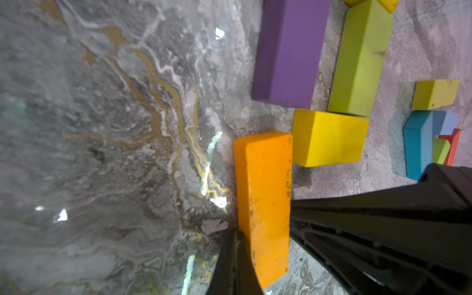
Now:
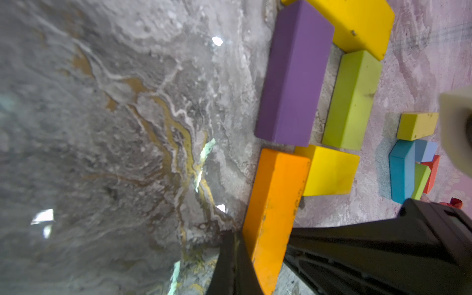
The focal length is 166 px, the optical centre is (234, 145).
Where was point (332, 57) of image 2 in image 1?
[335, 12]
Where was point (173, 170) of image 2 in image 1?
[164, 134]
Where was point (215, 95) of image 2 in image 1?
[204, 51]
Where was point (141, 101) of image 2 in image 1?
[122, 54]
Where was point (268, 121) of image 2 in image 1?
[264, 78]
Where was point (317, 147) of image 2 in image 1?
[318, 112]
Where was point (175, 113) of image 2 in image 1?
[161, 69]
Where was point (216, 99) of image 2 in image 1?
[205, 55]
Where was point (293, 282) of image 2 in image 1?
[301, 260]
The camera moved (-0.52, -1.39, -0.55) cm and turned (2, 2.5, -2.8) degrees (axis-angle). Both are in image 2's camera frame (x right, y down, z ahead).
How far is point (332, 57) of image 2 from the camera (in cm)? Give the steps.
Same point in image 1: (335, 12)
Lens distortion: small, but non-square pixels can throw off triangulation
Estimated depth ≈ 11.2 cm
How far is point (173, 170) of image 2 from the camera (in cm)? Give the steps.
Same point in image 1: (164, 134)
Lens distortion: small
Without the rotation = (164, 134) rotated by (-2, -2.5, 2.8) degrees = (156, 136)
Parallax in y = 136 − 170 = -34 px
Pixels from centre = 136 − 145 = -9 px
Depth = (focal length × move down − pixels from centre × move ahead) / parallax = (166 × (-1.39) − (-9) × (-0.55)) / (-34) = (-230.74 − 4.95) / (-34) = -235.69 / (-34) = 6.9 cm
